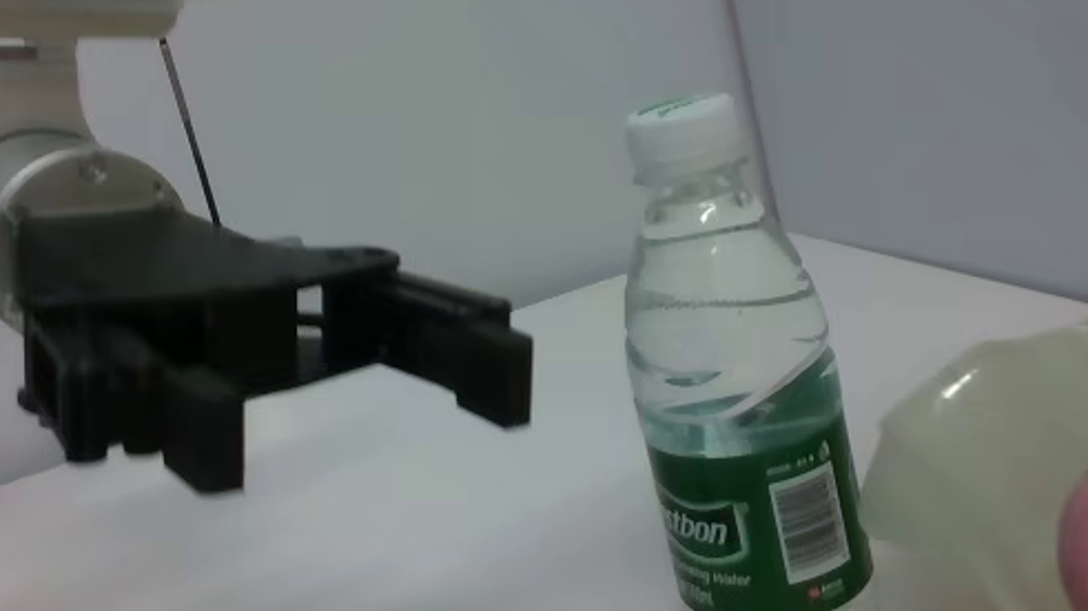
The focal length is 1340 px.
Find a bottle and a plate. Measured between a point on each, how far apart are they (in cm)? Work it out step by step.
Bottle: at (750, 423), depth ≈ 37.3 cm
Plate: at (1000, 488), depth ≈ 43.6 cm
Gap in the image plane ≈ 9.7 cm
Depth gap = 43.6 - 37.3 = 6.3 cm
Distance = sqrt(gap in the image plane^2 + depth gap^2) = sqrt(9.7^2 + 6.3^2) = 11.6 cm
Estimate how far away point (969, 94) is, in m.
0.676
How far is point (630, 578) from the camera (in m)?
0.487
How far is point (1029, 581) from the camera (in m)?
0.406
